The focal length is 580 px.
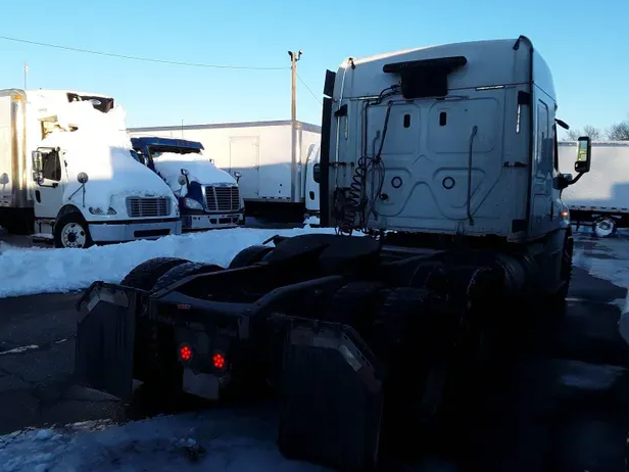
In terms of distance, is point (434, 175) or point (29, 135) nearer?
point (434, 175)

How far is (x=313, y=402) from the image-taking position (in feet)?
10.9

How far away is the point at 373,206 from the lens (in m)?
6.60

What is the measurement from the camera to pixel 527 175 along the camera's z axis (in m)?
5.84

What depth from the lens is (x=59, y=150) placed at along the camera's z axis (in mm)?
13933

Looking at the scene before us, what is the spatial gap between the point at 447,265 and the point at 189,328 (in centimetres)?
249

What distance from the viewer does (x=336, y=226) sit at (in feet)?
21.9

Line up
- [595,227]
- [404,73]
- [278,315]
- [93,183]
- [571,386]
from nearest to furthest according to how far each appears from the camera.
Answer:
[278,315] < [571,386] < [404,73] < [93,183] < [595,227]

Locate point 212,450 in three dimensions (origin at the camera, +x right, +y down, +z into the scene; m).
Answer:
(-0.65, 1.38, 3.74)

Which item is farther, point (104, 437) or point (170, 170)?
point (170, 170)

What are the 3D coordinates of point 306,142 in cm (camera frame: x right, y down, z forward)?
(-30, -362, 2234)

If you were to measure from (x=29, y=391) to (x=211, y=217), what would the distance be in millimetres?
12589

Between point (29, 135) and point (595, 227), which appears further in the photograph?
point (595, 227)

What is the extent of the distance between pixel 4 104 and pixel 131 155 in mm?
3373

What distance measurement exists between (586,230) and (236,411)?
26.0m

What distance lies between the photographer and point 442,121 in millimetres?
6206

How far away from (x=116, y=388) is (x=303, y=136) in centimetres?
1861

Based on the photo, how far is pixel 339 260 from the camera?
4.98m

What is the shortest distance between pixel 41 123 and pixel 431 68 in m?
11.8

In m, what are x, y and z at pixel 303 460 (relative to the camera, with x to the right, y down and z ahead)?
(-0.06, 1.31, 3.39)

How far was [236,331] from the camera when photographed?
3666 mm

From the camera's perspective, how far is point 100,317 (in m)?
4.25

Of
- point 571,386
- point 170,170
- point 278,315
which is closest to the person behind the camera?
point 278,315
